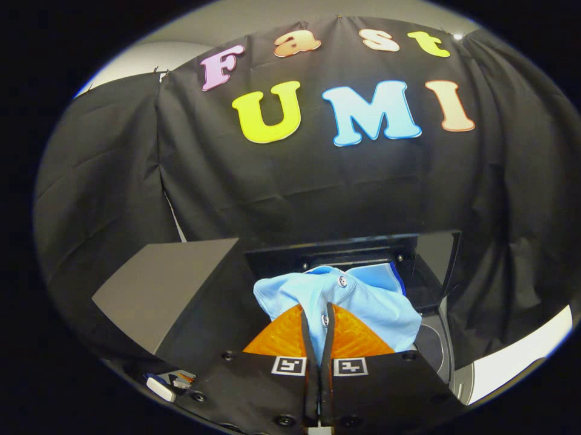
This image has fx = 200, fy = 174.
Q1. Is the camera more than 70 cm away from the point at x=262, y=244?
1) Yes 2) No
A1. 1) Yes

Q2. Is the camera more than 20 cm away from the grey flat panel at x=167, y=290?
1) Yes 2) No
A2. 1) Yes

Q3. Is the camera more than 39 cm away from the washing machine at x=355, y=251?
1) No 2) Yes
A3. 1) No

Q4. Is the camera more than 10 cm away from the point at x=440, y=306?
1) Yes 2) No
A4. 1) Yes

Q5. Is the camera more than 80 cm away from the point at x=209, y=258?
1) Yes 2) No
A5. 2) No

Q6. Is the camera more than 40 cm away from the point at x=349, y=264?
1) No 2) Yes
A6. 1) No

